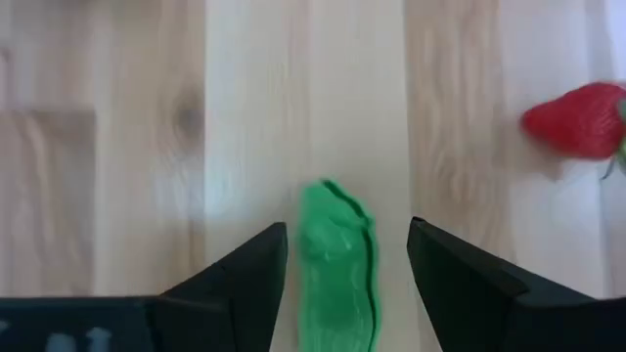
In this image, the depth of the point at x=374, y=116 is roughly 14 cm.
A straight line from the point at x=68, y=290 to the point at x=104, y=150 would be 6 cm long.
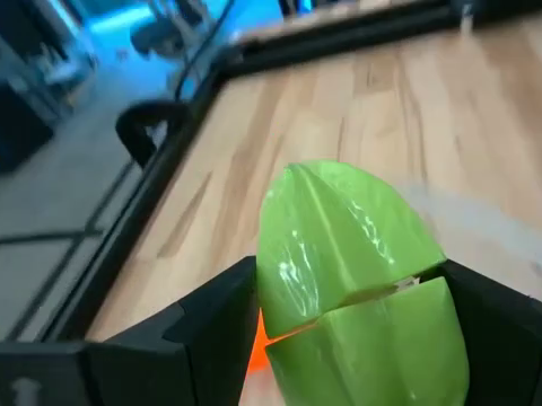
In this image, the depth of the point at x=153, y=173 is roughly 38 cm.
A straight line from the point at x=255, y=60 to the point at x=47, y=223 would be 202 cm long.
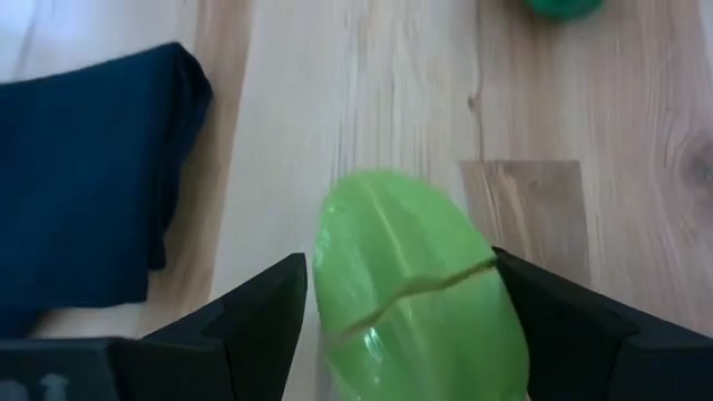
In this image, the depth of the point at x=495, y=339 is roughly 8 cm.
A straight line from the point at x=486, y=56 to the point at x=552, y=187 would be 6 cm long.
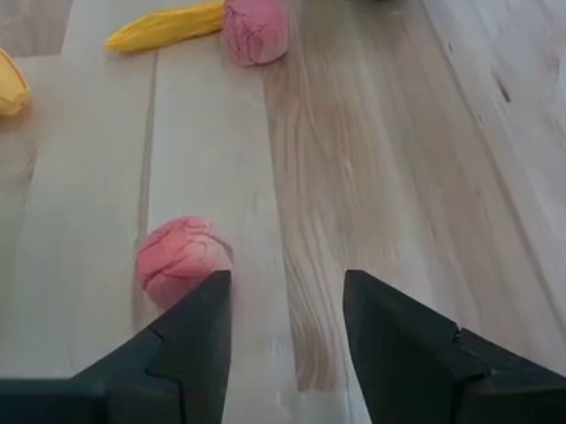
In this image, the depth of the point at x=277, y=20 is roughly 18 cm.
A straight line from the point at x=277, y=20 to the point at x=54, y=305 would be 13 cm long.
